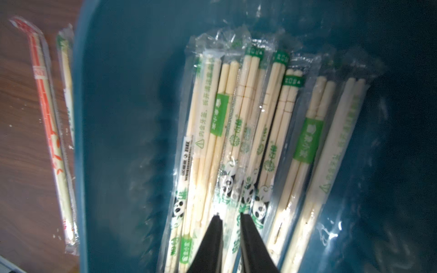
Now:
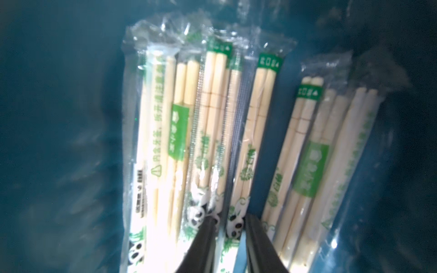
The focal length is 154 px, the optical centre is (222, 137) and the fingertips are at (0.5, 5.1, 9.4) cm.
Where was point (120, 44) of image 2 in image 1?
[184, 48]
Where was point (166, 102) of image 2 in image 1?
[212, 92]
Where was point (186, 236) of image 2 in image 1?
[218, 199]
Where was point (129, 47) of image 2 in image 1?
[190, 51]
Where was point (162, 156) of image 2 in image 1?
[205, 133]
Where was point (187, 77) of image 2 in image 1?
[229, 73]
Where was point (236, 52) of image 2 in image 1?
[266, 56]
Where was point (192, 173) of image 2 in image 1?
[226, 147]
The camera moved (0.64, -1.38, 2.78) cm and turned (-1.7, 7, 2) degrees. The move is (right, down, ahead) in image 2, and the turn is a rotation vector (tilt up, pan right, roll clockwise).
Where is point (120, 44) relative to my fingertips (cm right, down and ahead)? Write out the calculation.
Same point in image 1: (184, 48)
Lens distortion: small
Corrected for the turn = (184, 48) rotated by (1.7, -7, -2) degrees = (159, 40)
Disparity in x = 159 - 120 = 39 px
Pixels from centre = 159 - 222 = -63 px
Depth = (focal length × move right - pixels from centre × move ahead) / disparity = (154 × 0.64 - (-63) × 2.78) / 39 = (98.56 - (-175.14)) / 39 = 273.7 / 39 = 7.0 cm
Right of the camera ≈ -4.7 cm
Down from the camera ≈ -4.0 cm
From the fingertips = (right, down, depth) - fingertips = (-4.7, -4.0, 7.0) - (0.5, 5.1, 9.4) = (-5.2, -9.1, -2.4) cm
Would closing now pinch that exact spot? no
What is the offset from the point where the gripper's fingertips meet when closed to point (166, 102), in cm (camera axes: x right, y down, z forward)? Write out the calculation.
Same point in image 1: (212, 92)
Lens distortion: small
Corrected for the turn = (212, 92) rotated by (1.7, -7, -2) degrees = (191, 87)
Disparity in x = 191 - 166 = 25 px
Pixels from centre = 191 - 222 = -31 px
Depth = (focal length × move right - pixels from centre × move ahead) / disparity = (154 × 0.64 - (-31) × 2.78) / 25 = (98.56 - (-86.18)) / 25 = 184.74 / 25 = 7.4 cm
Right of the camera = (x - centre x) × depth / focal length = (166 - 222) × 7.4 / 154 = -2.7 cm
Down from the camera = (y - centre y) × depth / focal length = (102 - 137) × 7.4 / 154 = -1.7 cm
From the fingertips = (right, down, depth) - fingertips = (-2.7, -1.7, 7.4) - (0.5, 5.1, 9.4) = (-3.2, -6.8, -2.0) cm
Would closing now pinch that exact spot? no
